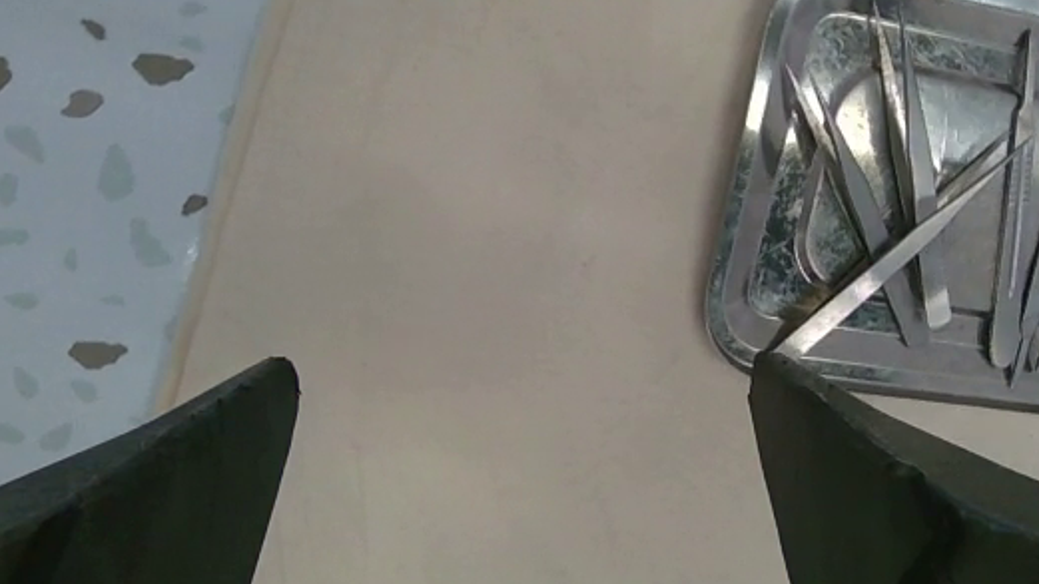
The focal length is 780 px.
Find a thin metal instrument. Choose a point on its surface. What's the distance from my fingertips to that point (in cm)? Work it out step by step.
Where the fingertips would meet: pixel (524, 364), depth: about 14.8 cm
Thin metal instrument: pixel (1004, 327), depth: about 32.3 cm
Ahead = object depth - fingertip depth = 32.3 - 14.8 = 17.5 cm
Right of the fingertips: about 19.1 cm
Down from the fingertips: about 1.4 cm
Straight-line distance = sqrt(ahead^2 + right^2 + down^2) = sqrt(17.5^2 + 19.1^2 + 1.4^2) = 25.9 cm
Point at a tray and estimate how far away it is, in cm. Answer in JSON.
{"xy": [964, 18], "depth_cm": 29.1}
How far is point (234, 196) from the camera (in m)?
0.27
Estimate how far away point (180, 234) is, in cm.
27.5
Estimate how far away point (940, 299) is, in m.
0.32
